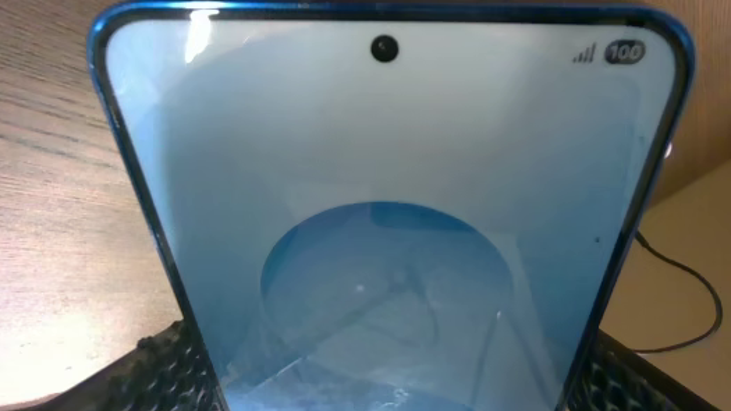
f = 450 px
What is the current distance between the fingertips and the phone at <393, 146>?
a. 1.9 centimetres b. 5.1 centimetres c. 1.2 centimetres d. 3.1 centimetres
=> b.
